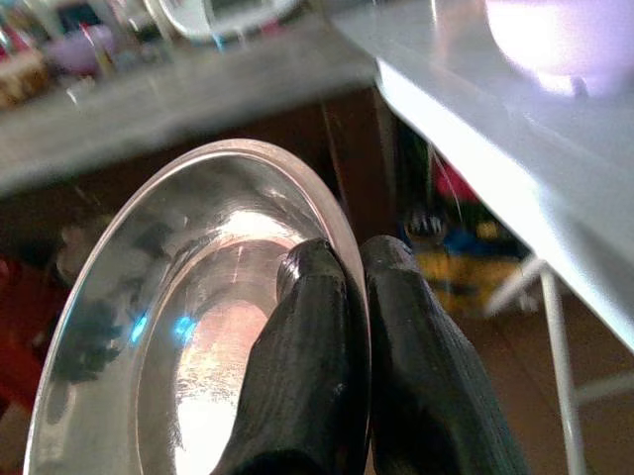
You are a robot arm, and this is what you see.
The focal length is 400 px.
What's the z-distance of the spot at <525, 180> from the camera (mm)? 191 millimeters
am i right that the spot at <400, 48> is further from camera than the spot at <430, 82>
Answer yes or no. yes
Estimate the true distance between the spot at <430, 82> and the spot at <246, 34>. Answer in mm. 432 millimeters
